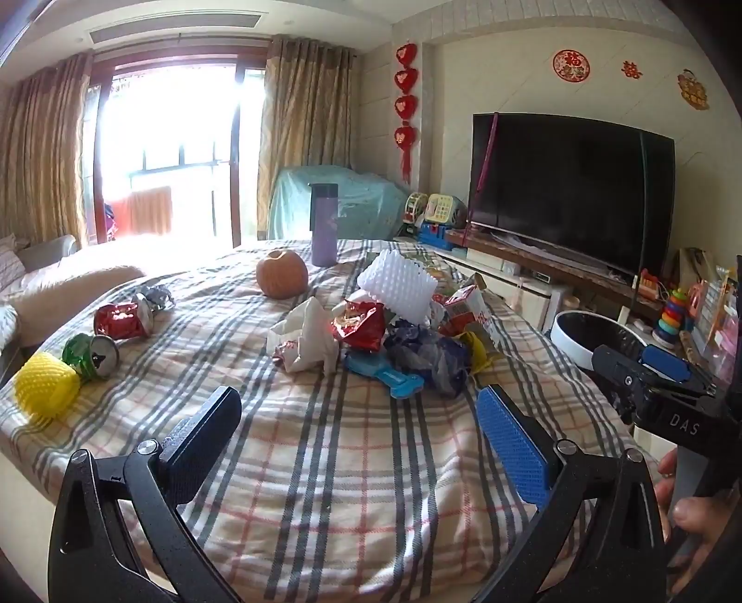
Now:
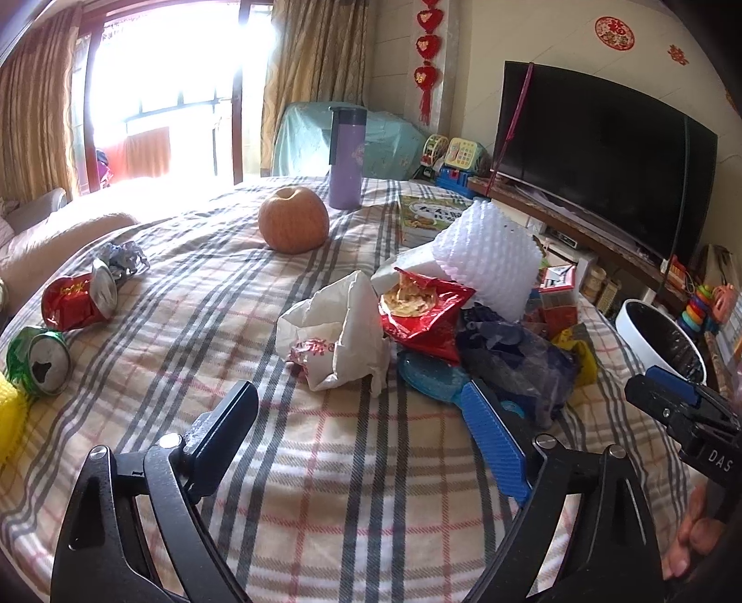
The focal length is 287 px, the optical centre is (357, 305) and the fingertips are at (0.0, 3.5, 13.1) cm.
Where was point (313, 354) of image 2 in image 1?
[287, 348]
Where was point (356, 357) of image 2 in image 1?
[312, 347]
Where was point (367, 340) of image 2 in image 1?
[319, 338]
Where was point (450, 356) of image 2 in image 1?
[374, 348]
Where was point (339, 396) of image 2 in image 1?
[304, 375]
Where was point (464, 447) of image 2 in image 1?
[384, 405]
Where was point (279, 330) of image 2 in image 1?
[269, 339]
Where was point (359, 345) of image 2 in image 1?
[313, 339]
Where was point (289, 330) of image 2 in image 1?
[275, 337]
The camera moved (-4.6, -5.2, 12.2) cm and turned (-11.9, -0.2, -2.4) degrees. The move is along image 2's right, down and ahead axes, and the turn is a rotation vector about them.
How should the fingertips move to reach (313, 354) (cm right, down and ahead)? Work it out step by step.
Match in image 1: (287, 348)
Lens distortion: small
Without the rotation = (287, 348) rotated by (11.9, 0.2, 2.4) degrees = (288, 285)
Shift in y = 285 - 354 = -69 px
Pixels from centre = 285 - 305 = -20 px
Depth = (focal length × move down - pixels from centre × move ahead) / shift = (287 × (-5.2) - (-20) × 12.2) / (-69) = (-1492.4 - (-244)) / (-69) = -1248.4 / (-69) = 18.1 cm
Right of the camera = (x - centre x) × depth / focal length = (313 - 357) × 18.1 / 287 = -2.8 cm
Down from the camera = (y - centre y) × depth / focal length = (354 - 305) × 18.1 / 287 = 3.1 cm
Offset = (right, down, depth) - fingertips = (-2.8, 3.1, 18.1) - (0.0, 3.5, 13.1) = (-2.8, -0.4, 5.0) cm
Between the fingers? no
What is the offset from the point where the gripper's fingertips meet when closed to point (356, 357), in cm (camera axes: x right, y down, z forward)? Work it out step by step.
Match in image 1: (312, 347)
Lens distortion: small
Without the rotation = (312, 347) rotated by (11.9, 0.2, 2.4) degrees = (313, 285)
Shift in y = 285 - 357 = -72 px
Pixels from centre = 285 - 305 = -20 px
Depth = (focal length × move down - pixels from centre × move ahead) / shift = (287 × (-5.2) - (-20) × 12.2) / (-72) = (-1492.4 - (-244)) / (-72) = -1248.4 / (-72) = 17.3 cm
Right of the camera = (x - centre x) × depth / focal length = (356 - 357) × 17.3 / 287 = -0.1 cm
Down from the camera = (y - centre y) × depth / focal length = (357 - 305) × 17.3 / 287 = 3.1 cm
Offset = (right, down, depth) - fingertips = (-0.1, 3.1, 17.3) - (0.0, 3.5, 13.1) = (-0.1, -0.4, 4.2) cm
Between the fingers? no
